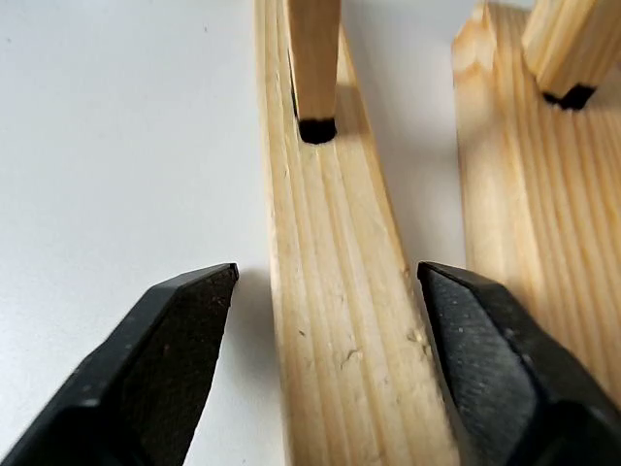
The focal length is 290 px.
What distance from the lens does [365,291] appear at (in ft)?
0.27

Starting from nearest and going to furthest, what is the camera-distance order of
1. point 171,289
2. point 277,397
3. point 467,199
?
point 171,289 → point 277,397 → point 467,199

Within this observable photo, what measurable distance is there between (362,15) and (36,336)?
0.631ft

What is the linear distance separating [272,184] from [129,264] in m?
0.05

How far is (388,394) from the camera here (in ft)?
0.23

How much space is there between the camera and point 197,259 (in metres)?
0.10

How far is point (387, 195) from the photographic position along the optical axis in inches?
3.63

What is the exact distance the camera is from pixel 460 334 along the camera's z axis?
72 mm

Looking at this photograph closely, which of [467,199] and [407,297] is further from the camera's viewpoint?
[467,199]

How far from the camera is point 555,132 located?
0.10 meters

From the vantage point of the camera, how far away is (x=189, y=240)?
9.6 cm

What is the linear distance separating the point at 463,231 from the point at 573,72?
0.06 m

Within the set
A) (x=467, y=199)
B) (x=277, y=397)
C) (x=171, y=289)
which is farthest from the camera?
(x=467, y=199)

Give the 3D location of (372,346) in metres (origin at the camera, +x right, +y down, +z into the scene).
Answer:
(0.013, 0.024, 0.076)

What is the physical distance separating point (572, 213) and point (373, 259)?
6.7 cm

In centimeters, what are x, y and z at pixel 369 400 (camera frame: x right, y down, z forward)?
(1.2, 3.5, 7.1)

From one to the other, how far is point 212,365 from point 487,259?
0.298 ft

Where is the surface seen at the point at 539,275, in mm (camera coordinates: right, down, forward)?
(63, 7, 86)

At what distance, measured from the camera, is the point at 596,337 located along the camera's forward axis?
82mm

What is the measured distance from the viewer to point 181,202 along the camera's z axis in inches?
3.97

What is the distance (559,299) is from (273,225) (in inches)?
3.37

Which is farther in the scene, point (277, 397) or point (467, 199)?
point (467, 199)
